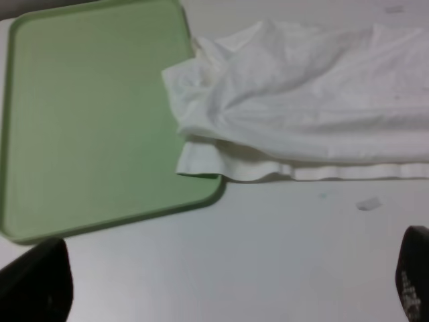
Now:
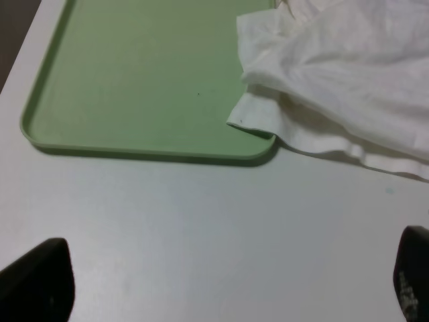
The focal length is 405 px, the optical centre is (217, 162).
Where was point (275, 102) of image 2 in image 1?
[212, 145]
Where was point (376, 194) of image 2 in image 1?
[310, 203]
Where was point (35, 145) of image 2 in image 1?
[15, 241]
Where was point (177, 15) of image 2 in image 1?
[105, 81]
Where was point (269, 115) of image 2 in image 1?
[210, 157]
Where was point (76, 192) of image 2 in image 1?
hidden
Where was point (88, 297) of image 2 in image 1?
out of view
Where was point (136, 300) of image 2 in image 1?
out of view
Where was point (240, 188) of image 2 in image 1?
[203, 229]
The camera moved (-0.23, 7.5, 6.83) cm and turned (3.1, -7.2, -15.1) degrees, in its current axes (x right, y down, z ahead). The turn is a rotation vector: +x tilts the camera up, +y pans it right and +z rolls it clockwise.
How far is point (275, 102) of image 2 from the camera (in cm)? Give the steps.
Match in image 1: (212, 145)
Lens distortion: small
Without the rotation = (212, 145) rotated by (-3.1, 7.2, 15.1) degrees = (264, 173)
Parallax in y = 173 - 102 = 71 px
Pixels from centre = 173 - 162 = 11 px
Depth = (focal length * move down - pixels from centre * move ahead) / parallax = (405 * 7.5 - 11 * 6.83) / 71 = (3037.5 - 75.13) / 71 = 2962.37 / 71 = 41.7 cm
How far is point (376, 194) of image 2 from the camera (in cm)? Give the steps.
Match in image 1: (310, 203)
Lens distortion: small
Without the rotation = (310, 203) rotated by (-3.1, 7.2, 15.1) degrees = (348, 258)
Parallax in y = 258 - 194 = 64 px
Pixels from centre = 258 - 162 = 96 px
Depth = (focal length * move down - pixels from centre * move ahead) / parallax = (405 * 7.5 - 96 * 6.83) / 64 = (3037.5 - 655.68) / 64 = 2381.82 / 64 = 37.2 cm
